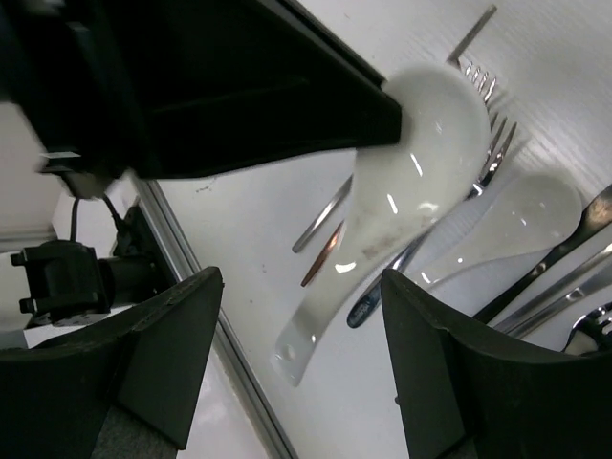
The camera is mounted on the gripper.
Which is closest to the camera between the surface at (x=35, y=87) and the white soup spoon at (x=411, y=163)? It's the surface at (x=35, y=87).
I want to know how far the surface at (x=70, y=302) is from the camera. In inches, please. Around 14.3 inches.
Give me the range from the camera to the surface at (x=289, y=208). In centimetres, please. Close to 34.4 centimetres.
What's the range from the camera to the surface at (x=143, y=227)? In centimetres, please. About 48.2 centimetres from the camera.
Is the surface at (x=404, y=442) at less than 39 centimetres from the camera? yes
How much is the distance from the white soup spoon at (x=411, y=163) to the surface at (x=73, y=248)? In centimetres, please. About 38.7 centimetres.
